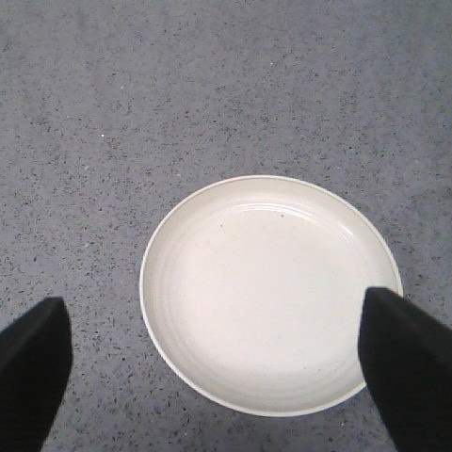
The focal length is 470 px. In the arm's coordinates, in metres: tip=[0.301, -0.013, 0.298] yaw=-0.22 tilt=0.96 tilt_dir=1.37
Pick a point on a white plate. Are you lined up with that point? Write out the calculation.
White plate: pixel (259, 267)
Where the gripper would land if it went straight down: (215, 442)
Error right in the picture ≈ 0.037 m
Error up in the picture ≈ 0.125 m
Picture right, in the arm's axes = (cos(yaw), sin(yaw)) = (cos(-0.22), sin(-0.22)) = (0.976, -0.218)
Picture up, in the arm's axes = (-sin(yaw), cos(yaw)) = (0.218, 0.976)
Move = error right * picture right + error up * picture up = 0.037 * (0.976, -0.218) + 0.125 * (0.218, 0.976) = (0.063, 0.114) m
Target = tip + move = (0.301, -0.013) + (0.063, 0.114) = (0.364, 0.101) m
Distance to move = sqrt(0.063^2 + 0.114^2) = 0.130 m
Lined up (within 0.02 m)? 0.130 >= 0.02, so no
